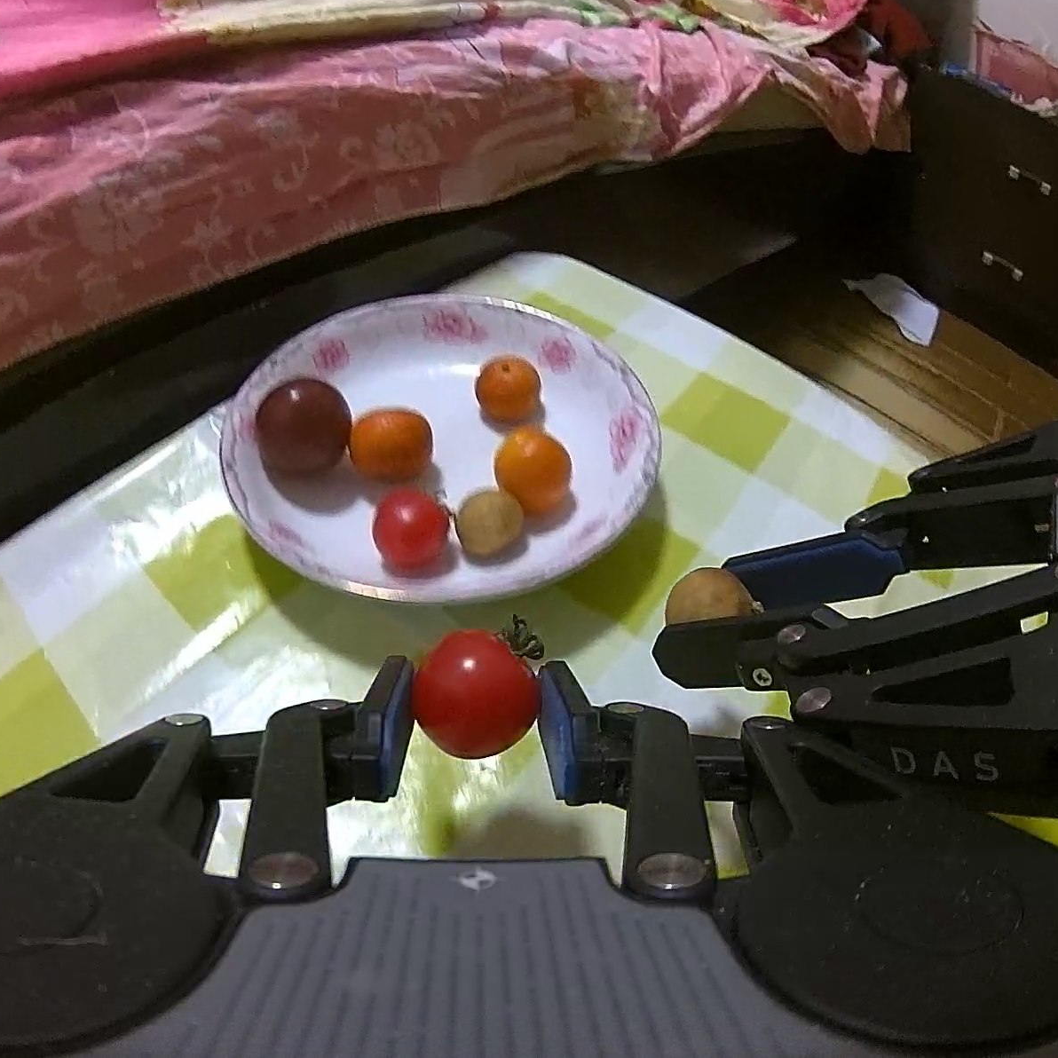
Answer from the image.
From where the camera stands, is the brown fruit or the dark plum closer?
the brown fruit

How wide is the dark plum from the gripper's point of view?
41 mm

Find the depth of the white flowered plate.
308 mm

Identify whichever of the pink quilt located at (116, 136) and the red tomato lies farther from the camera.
the pink quilt

